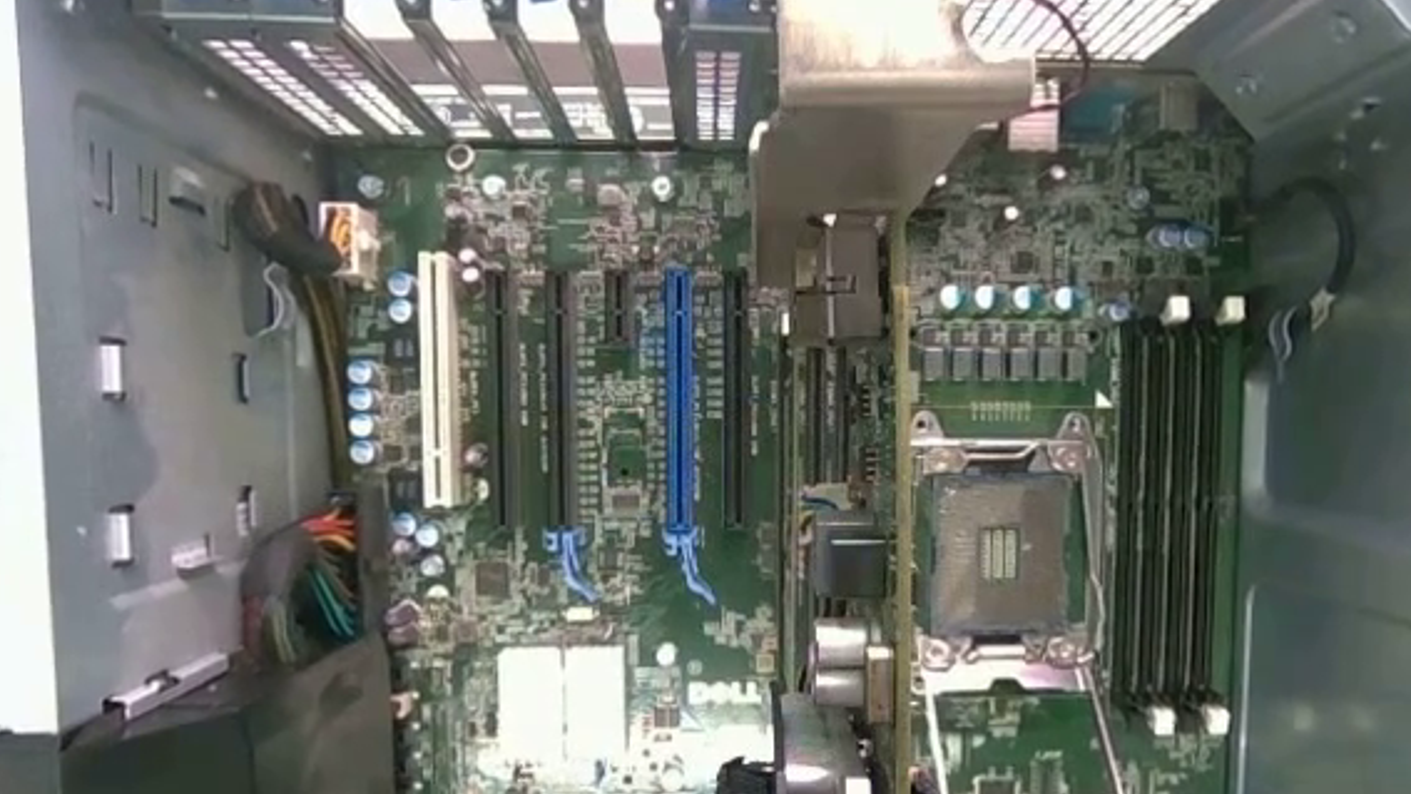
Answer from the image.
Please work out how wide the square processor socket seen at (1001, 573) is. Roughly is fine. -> Approximately 5 centimeters.
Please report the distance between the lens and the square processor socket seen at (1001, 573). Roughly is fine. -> It's about 36 centimeters away.
